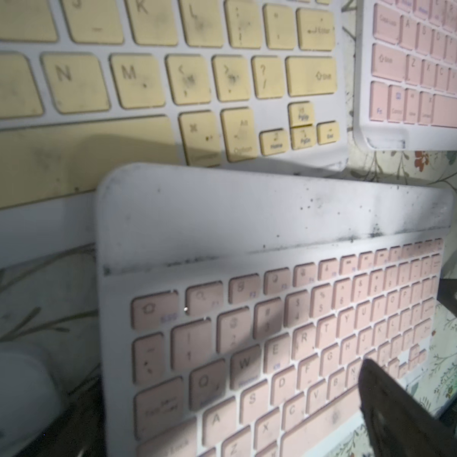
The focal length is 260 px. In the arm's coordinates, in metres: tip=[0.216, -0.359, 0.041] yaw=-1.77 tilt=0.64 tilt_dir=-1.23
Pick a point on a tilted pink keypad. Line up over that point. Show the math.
Tilted pink keypad: at (274, 324)
Spot straight below the gripper: (233, 362)
Error right in the picture ≈ 0.019 m
Error up in the picture ≈ 0.010 m
Picture right, in the arm's axes = (cos(yaw), sin(yaw)) = (cos(-1.77), sin(-1.77)) = (-0.198, -0.980)
Picture up, in the arm's axes = (-sin(yaw), cos(yaw)) = (0.980, -0.198)
Move = error right * picture right + error up * picture up = 0.019 * (-0.198, -0.980) + 0.010 * (0.980, -0.198) = (0.006, -0.021) m
Goal = tip + move = (0.216, -0.359) + (0.006, -0.021) = (0.222, -0.380) m
Length of the move = sqrt(0.006^2 + (-0.021)^2) = 0.022 m
Lined up before moving (within 0.02 m)? 0.022 >= 0.02, so no
